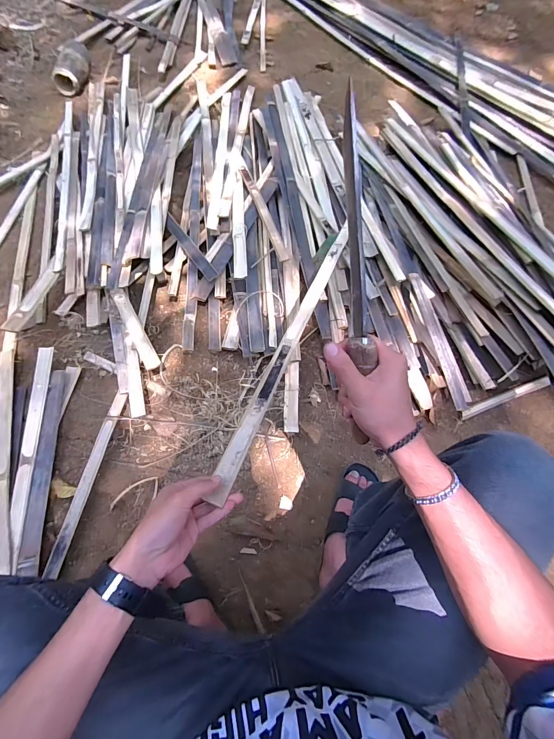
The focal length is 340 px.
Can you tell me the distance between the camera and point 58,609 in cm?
37.2

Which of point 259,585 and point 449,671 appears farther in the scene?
point 259,585

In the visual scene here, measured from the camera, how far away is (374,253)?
93.0 cm

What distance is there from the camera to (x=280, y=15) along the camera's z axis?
175.5 centimetres

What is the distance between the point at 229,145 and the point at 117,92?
0.57m

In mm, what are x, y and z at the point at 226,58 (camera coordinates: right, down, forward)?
(-222, -1360, 1465)

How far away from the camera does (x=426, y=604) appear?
38.0 centimetres

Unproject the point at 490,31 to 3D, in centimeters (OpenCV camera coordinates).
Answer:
(106.5, -168.6, 167.1)

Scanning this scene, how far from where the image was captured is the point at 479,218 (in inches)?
35.20

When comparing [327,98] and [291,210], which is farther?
[327,98]

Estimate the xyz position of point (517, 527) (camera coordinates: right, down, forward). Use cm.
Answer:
(24.3, 15.9, 34.2)

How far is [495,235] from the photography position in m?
0.85

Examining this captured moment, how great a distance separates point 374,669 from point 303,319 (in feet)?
1.72

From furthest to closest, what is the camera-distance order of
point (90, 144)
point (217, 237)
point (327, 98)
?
point (327, 98), point (90, 144), point (217, 237)

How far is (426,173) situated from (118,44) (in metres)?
1.52

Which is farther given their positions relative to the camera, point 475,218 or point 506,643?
point 475,218

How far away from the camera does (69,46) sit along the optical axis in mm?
1375

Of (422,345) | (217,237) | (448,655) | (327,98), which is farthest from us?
(327,98)

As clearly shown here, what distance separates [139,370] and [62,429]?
0.23 metres

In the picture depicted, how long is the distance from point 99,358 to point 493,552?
34.23 inches

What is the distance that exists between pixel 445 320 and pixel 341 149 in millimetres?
689

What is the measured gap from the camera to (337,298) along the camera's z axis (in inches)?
35.33

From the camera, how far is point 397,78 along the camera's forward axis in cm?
145.0
